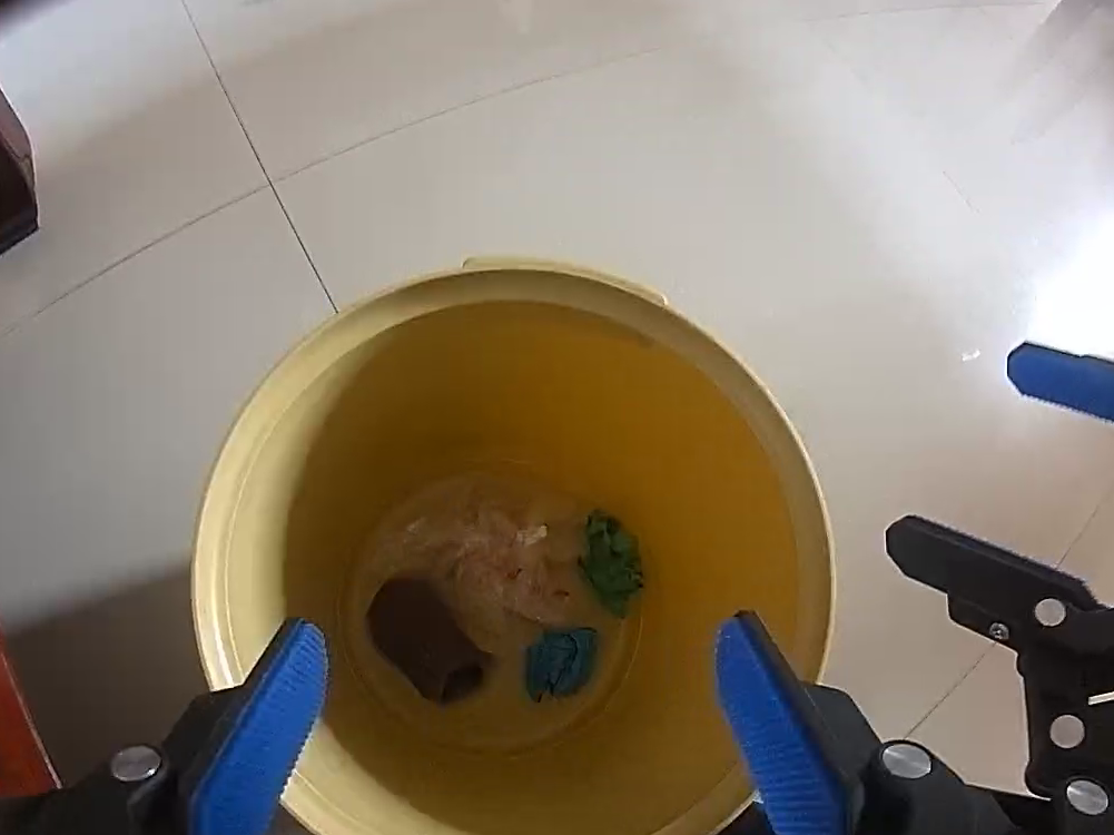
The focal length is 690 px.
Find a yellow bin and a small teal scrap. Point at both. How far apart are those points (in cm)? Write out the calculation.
Yellow bin: at (564, 379), depth ≈ 39.5 cm
Small teal scrap: at (559, 665), depth ≈ 49.1 cm
Gap across the image ≈ 20.0 cm
Depth gap = 49.1 − 39.5 = 9.6 cm
Total distance = √(gap across the image² + depth gap²) = √(20.0² + 9.6²) = 22.2 cm
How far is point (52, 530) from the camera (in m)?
0.502
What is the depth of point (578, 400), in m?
0.418
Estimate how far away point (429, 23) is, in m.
0.708
